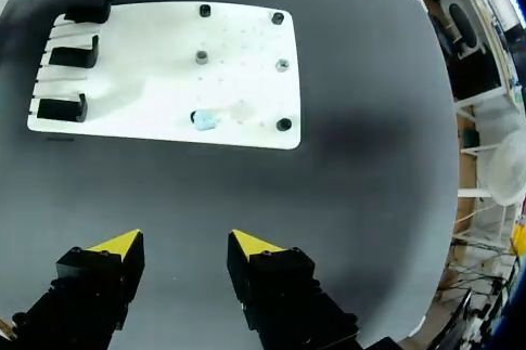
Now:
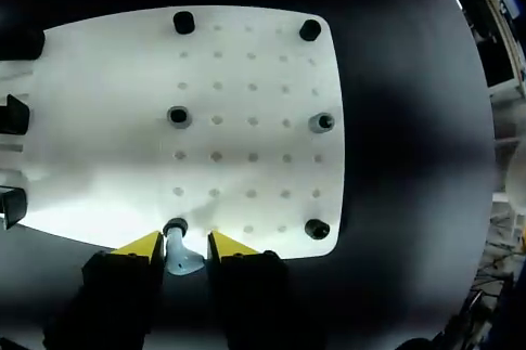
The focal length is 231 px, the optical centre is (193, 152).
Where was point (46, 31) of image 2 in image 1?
[112, 7]
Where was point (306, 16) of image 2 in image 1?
[275, 11]
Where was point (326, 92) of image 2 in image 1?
[287, 52]
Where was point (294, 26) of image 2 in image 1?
[269, 16]
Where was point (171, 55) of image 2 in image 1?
[196, 28]
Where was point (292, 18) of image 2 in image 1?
[268, 12]
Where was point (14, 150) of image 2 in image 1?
[79, 80]
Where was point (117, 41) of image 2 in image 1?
[162, 18]
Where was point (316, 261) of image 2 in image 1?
[289, 157]
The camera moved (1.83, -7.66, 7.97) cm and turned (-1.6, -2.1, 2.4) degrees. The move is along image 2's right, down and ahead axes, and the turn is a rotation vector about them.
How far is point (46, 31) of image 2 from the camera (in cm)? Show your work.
In image 1: (112, 7)
Lens distortion: too large to triangulate
Depth ≈ 14.2 cm
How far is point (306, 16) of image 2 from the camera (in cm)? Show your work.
In image 1: (275, 11)
Lens distortion: too large to triangulate
Depth ≈ 12.4 cm
